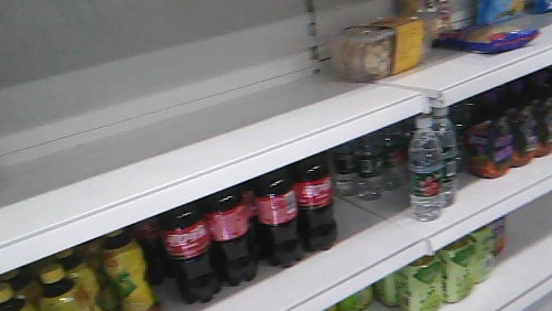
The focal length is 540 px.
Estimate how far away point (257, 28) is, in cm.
110.6
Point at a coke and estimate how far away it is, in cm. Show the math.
Location: (311, 172)
Endpoints: (298, 205), (332, 201)
Apparent size = √((332 - 298)² + (205 - 201)²) = 34 px
Physical size ≈ 6.9 cm
Distance from the camera = focal length × physical size / apparent size = 540 × 6.9 / 34 = 109.6 cm
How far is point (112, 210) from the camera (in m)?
0.71
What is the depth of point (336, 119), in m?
0.90
